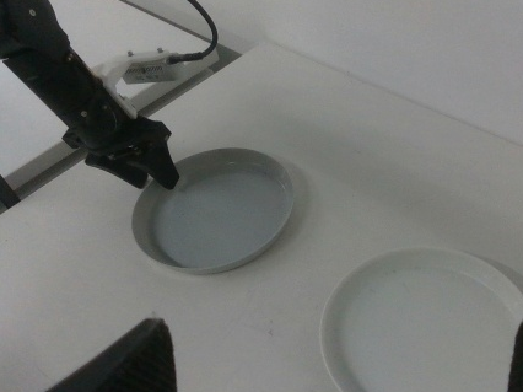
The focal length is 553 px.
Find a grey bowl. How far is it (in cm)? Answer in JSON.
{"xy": [216, 212], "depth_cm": 62.4}
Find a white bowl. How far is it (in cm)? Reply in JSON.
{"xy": [430, 337], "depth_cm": 49.2}
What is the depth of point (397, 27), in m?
0.664
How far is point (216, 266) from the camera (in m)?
0.558
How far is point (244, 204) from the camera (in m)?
0.627
